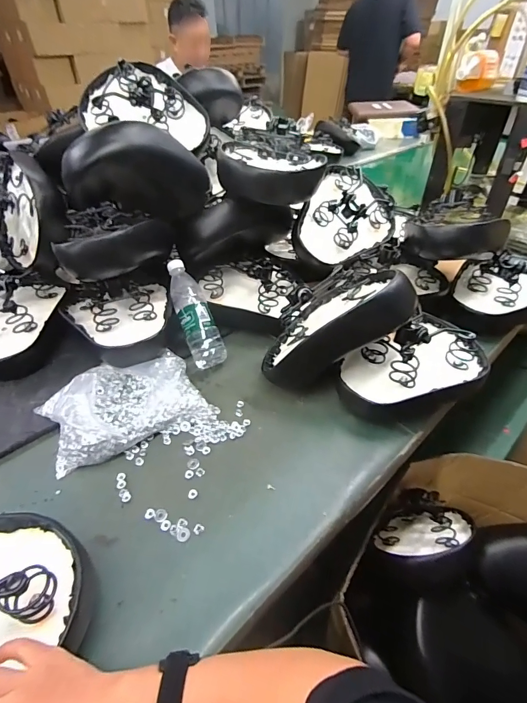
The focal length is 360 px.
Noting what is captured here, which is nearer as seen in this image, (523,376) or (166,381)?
(166,381)

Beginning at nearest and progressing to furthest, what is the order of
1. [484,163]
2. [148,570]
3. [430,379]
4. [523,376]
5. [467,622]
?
[148,570] → [430,379] → [467,622] → [484,163] → [523,376]

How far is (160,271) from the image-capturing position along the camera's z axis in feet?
2.583

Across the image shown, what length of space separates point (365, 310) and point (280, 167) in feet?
1.208

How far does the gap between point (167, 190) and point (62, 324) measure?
1.142 ft

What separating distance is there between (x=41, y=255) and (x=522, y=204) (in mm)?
1510

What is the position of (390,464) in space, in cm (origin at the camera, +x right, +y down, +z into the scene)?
(20.0, 17.7, 56.9)

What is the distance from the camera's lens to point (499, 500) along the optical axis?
2.698ft

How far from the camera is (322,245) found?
773 millimetres

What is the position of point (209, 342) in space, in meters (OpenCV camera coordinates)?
(-0.106, -0.018, 0.707)

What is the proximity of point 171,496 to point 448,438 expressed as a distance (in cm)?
151.0

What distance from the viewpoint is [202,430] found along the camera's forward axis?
604mm

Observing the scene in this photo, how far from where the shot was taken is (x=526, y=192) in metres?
1.231

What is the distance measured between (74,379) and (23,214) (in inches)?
15.59

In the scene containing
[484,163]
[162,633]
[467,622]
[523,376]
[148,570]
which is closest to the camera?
[162,633]

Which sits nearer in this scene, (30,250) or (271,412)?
(271,412)

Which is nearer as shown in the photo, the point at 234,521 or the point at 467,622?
the point at 234,521

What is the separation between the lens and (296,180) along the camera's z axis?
67.8 cm

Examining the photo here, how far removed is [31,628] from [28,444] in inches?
11.57

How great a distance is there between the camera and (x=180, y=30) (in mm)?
1485

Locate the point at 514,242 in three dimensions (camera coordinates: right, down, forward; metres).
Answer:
(0.732, -0.319, 1.029)

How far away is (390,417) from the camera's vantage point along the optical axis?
0.603 metres

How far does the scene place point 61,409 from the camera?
1.801 feet
